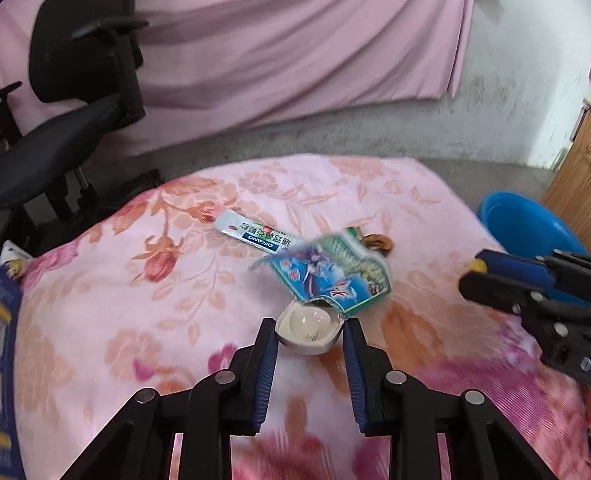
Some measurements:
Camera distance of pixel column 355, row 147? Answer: Approx. 114.2 cm.
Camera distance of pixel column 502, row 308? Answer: Approx. 10.5 cm.
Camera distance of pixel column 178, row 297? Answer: Approx. 14.4 cm.
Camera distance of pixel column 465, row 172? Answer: Approx. 123.0 cm.
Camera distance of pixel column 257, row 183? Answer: Approx. 23.1 cm.
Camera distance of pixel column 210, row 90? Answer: Approx. 74.6 cm.
